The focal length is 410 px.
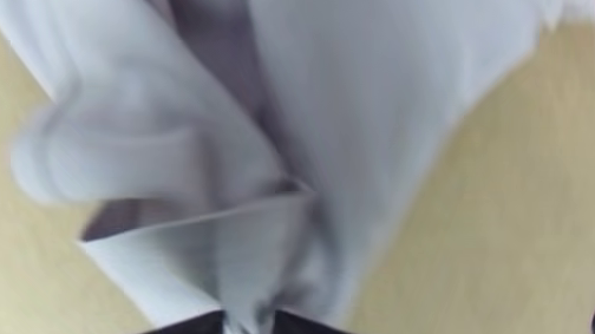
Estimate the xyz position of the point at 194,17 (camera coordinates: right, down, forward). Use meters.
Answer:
(-0.054, -0.083, 0.206)

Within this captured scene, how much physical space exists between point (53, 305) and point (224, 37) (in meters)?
0.164

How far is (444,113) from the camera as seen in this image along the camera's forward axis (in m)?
0.231

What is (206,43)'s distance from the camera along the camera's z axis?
0.675 feet

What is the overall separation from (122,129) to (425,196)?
162mm

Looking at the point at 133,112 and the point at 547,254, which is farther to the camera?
the point at 547,254

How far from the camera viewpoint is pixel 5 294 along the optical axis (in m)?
0.157

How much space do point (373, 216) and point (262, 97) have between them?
3.22 inches

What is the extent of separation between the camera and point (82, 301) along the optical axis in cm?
16.8

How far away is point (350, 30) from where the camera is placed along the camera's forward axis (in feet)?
0.724

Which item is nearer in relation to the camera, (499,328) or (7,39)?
(7,39)

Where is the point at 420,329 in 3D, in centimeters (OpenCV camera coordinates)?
(7.2, 9.0, 21.2)

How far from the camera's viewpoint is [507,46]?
0.826 feet

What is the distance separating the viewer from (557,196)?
0.828 ft

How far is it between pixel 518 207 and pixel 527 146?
42mm

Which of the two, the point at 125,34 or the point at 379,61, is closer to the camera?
the point at 125,34

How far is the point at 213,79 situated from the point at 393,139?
0.099 meters

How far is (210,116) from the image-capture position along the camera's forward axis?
191 mm

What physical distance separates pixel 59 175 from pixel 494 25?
0.920 feet

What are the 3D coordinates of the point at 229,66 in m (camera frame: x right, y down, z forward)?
(-0.034, -0.052, 0.205)

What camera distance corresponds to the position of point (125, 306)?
0.570 ft
